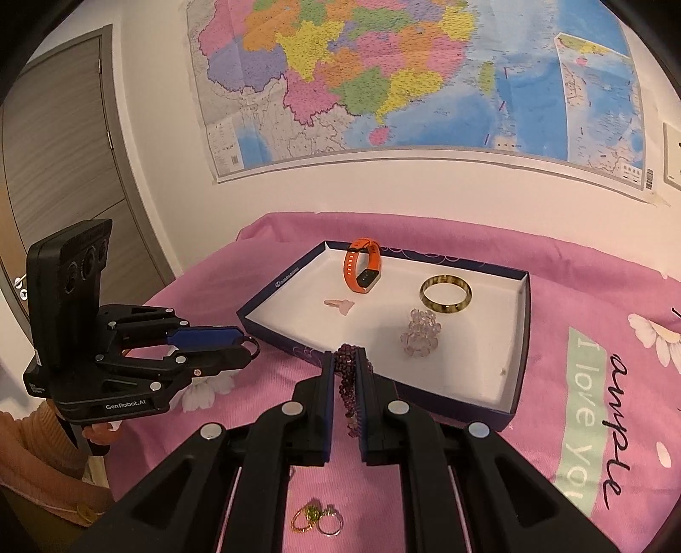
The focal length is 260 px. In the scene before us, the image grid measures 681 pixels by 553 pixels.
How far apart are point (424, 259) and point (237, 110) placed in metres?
0.515

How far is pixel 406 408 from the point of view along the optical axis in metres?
0.078

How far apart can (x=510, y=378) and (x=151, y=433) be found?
357 mm

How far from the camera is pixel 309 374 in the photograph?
0.242 metres

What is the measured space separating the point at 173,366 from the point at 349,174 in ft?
1.301

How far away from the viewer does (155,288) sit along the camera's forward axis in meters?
1.142

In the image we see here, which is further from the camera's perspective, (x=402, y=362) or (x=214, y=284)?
(x=214, y=284)

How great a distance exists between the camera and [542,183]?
9.76 inches

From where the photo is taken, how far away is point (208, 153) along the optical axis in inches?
22.99

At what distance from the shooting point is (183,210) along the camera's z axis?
85.9 cm

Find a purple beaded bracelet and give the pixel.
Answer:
(347, 383)

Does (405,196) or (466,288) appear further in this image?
(405,196)

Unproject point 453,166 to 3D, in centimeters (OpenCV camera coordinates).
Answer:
(15.8, -18.1, 31.3)

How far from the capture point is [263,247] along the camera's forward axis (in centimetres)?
51.2

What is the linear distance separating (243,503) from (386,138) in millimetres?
421

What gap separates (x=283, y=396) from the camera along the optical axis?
0.226 meters

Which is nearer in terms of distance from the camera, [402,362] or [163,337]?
[163,337]

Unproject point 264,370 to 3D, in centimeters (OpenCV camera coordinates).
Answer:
(-8.1, 7.9, 25.5)
